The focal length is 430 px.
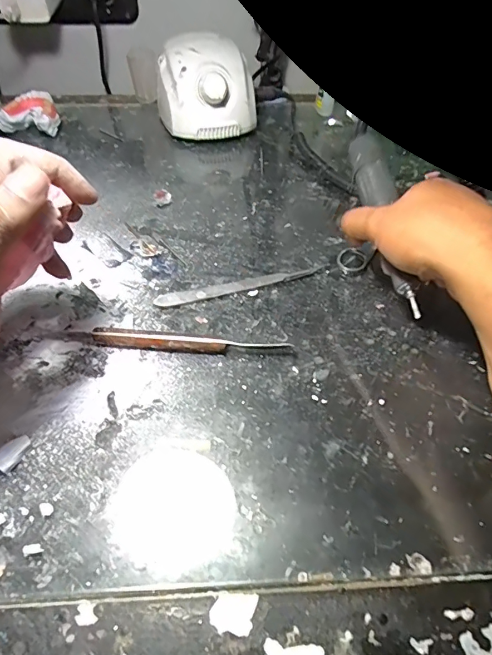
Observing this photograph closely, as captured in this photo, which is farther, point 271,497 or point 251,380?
point 251,380

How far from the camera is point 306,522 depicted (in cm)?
22.0

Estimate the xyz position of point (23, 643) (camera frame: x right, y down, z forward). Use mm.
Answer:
(-95, 135, 185)

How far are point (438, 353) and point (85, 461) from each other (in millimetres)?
234

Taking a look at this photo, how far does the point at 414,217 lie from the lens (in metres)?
0.26

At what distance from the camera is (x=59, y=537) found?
211mm

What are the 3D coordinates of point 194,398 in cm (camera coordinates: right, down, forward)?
(-3.2, 4.4, 26.6)

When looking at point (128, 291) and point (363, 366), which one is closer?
point (363, 366)

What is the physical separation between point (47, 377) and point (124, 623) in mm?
148

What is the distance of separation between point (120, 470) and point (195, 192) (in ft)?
0.93

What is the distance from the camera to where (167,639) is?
187mm

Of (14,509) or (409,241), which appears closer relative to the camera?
(14,509)

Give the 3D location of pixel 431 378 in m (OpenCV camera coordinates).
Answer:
(0.120, 0.033, 0.280)

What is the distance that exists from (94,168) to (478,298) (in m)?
0.39

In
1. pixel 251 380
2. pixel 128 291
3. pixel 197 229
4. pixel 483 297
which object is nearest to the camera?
pixel 483 297

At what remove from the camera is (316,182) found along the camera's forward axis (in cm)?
44.0

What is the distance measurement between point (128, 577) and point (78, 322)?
17.2 centimetres

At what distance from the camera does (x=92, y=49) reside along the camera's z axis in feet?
1.84

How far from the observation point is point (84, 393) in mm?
265

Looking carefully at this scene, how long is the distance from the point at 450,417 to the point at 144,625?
0.650 feet

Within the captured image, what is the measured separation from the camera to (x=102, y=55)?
1.767ft

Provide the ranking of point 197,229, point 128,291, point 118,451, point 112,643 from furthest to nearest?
point 197,229 > point 128,291 > point 118,451 > point 112,643

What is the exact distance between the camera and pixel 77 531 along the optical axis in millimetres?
213
